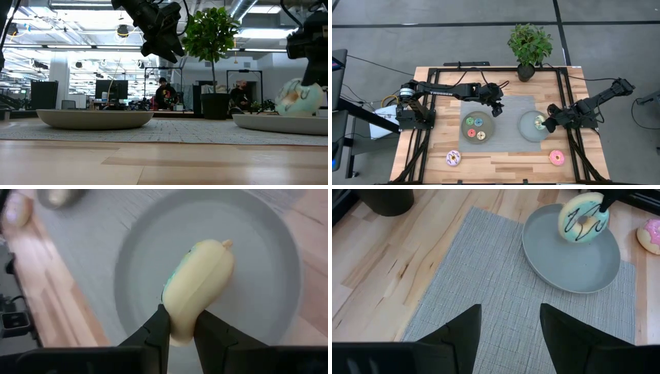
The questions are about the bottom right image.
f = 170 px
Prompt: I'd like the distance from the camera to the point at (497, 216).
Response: 341 millimetres

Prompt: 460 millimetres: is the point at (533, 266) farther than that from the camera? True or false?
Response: false

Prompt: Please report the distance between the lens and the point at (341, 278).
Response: 256 millimetres

